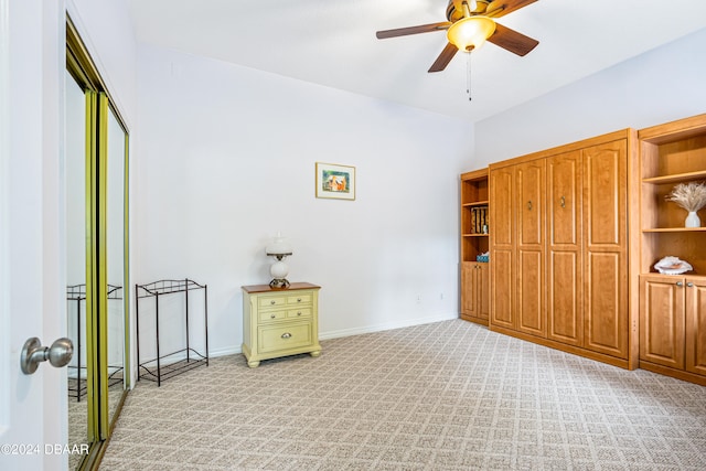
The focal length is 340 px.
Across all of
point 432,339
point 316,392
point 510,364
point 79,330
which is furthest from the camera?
point 432,339

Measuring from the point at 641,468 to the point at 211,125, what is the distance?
411cm

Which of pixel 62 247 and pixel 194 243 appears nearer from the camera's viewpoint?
pixel 62 247

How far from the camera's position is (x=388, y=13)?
9.04 ft

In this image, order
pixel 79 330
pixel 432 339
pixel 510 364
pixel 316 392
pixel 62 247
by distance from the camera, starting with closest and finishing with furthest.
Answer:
pixel 62 247 < pixel 79 330 < pixel 316 392 < pixel 510 364 < pixel 432 339

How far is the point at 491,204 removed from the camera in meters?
4.34

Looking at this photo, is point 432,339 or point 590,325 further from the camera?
point 432,339

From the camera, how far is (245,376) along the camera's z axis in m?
2.95

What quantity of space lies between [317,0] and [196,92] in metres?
1.53

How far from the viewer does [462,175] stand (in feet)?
16.2

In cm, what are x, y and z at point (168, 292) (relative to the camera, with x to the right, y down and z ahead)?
(-158, 49, 288)

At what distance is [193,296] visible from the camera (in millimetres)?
3355

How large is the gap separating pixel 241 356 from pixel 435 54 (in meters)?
3.62

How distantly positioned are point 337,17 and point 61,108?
2371mm

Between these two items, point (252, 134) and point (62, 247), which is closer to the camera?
point (62, 247)

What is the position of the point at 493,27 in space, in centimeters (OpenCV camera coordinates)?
(93, -138, 223)

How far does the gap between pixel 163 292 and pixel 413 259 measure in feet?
9.94

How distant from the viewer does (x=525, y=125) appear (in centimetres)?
454

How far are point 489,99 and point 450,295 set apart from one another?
109 inches

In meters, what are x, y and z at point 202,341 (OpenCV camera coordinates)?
(-1.51, 1.06, 3.38)

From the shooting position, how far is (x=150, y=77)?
317cm

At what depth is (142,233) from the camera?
3.10m

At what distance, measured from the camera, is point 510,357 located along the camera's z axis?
3.36 metres
